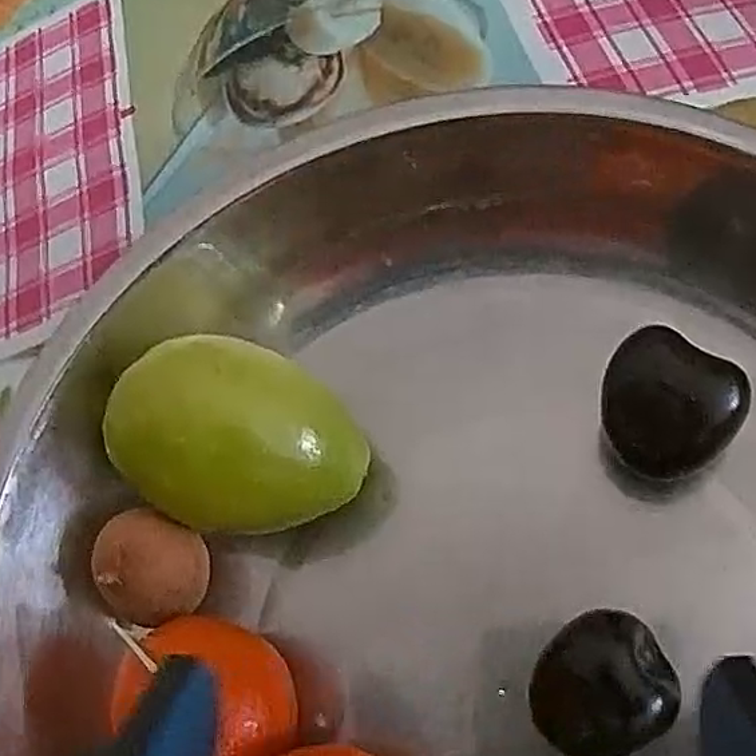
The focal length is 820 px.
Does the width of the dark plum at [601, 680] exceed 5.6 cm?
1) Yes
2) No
2) No
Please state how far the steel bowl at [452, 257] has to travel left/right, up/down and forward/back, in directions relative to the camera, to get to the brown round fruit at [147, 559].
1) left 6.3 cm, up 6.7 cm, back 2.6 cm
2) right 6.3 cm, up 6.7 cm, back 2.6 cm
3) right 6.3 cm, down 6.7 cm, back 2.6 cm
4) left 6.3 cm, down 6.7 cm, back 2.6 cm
4) left 6.3 cm, down 6.7 cm, back 2.6 cm
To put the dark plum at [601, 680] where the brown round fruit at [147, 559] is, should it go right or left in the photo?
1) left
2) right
1) left
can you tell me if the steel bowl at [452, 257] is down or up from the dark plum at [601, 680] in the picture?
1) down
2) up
2) up
